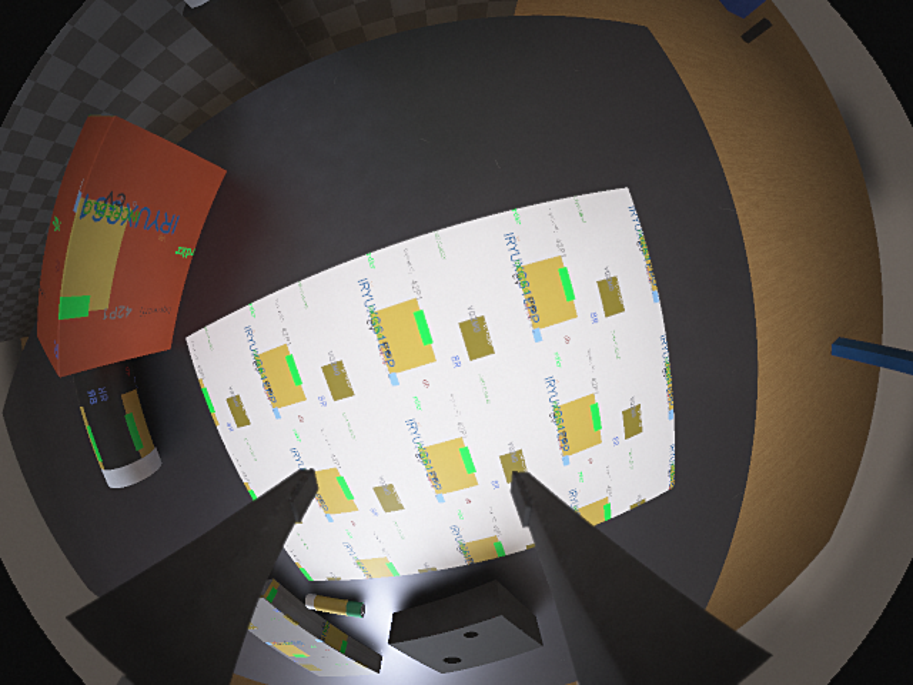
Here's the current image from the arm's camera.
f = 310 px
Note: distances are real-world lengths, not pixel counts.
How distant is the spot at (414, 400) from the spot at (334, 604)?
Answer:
198 mm.
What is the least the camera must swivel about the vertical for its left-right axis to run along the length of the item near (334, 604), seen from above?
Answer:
1°.
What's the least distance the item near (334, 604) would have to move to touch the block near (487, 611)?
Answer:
23 mm.
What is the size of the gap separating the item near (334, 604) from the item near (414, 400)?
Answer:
17 mm.
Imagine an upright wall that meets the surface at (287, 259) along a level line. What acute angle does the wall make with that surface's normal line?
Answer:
0°.
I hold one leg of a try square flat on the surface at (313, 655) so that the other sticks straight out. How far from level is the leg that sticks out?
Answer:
90°.
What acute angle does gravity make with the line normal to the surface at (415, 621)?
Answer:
90°.
